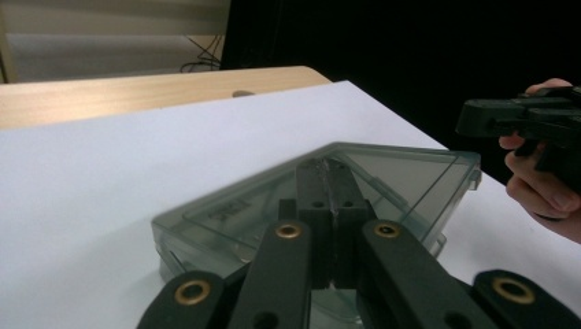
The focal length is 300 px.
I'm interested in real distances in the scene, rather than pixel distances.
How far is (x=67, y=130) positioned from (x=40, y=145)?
26mm

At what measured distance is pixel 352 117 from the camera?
18.99 inches

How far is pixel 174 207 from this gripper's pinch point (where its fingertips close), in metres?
0.160

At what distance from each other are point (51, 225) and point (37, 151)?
0.242 feet

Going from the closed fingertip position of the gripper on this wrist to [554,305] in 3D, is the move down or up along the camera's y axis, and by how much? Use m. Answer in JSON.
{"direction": "down", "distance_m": 0.016}

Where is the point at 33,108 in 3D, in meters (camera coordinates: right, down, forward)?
(-0.253, -0.055, 0.290)

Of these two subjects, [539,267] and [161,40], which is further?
[161,40]

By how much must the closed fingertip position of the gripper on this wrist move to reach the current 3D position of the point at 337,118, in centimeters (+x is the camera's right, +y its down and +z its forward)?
(6.3, -7.9, 34.6)

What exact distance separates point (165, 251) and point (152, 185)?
95 millimetres

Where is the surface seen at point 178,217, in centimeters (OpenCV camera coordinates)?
(-6.7, 3.1, 17.7)

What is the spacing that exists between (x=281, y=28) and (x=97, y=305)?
1.346 metres

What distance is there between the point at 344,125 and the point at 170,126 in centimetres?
25.1

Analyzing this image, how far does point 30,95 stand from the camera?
30.3 cm

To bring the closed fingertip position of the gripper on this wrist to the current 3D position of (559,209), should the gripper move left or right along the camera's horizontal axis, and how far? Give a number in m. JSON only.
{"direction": "right", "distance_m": 0.198}

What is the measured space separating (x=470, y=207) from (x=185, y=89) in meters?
0.422

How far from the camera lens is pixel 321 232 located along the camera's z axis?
3.01 inches

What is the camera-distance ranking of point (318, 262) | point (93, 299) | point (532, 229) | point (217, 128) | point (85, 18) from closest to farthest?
1. point (318, 262)
2. point (93, 299)
3. point (217, 128)
4. point (532, 229)
5. point (85, 18)

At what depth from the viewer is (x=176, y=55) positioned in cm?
190.6

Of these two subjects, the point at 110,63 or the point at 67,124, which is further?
the point at 110,63

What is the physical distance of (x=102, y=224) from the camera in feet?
0.668

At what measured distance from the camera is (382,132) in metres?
0.481

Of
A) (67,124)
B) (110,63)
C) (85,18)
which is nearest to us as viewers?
(67,124)

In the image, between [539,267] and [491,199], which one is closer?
[539,267]

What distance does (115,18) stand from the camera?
130.6 centimetres

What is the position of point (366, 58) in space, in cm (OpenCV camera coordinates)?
(26.5, -37.3, 104.0)

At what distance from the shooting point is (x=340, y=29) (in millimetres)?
1095

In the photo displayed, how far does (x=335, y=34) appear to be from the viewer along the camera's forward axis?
3.669 ft
